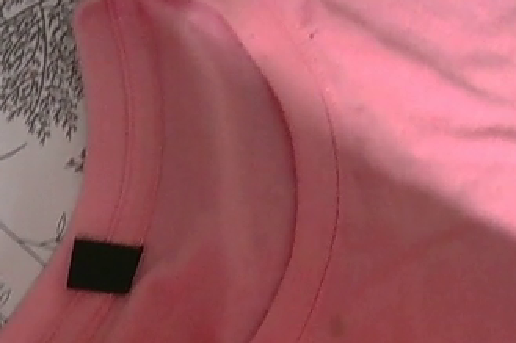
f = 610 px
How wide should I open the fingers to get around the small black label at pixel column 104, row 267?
2.0cm
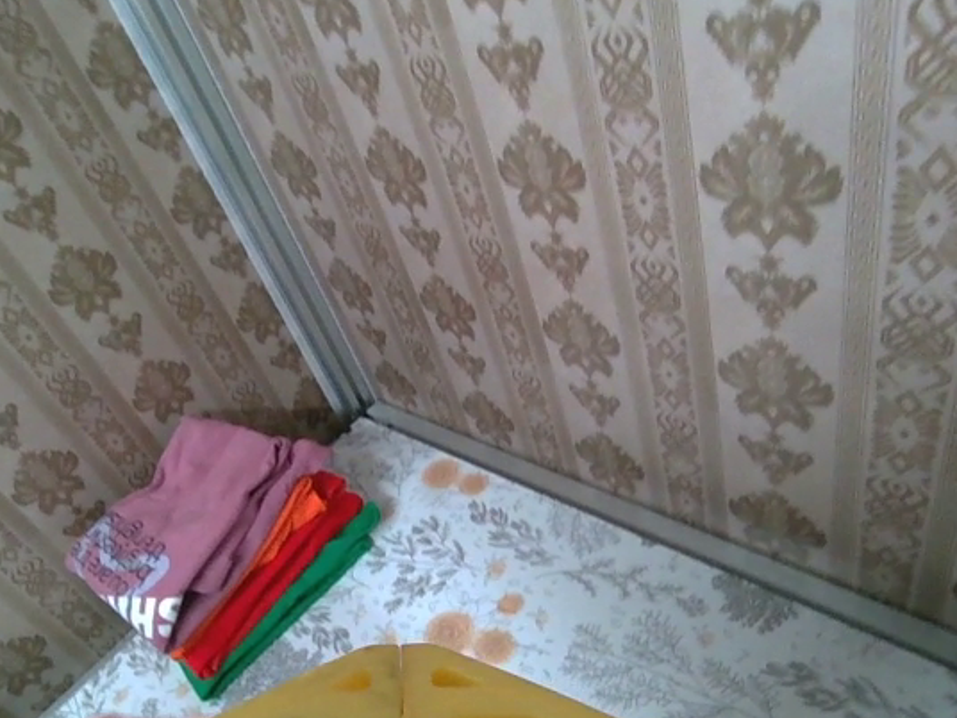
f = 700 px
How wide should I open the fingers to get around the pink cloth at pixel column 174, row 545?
19.6cm
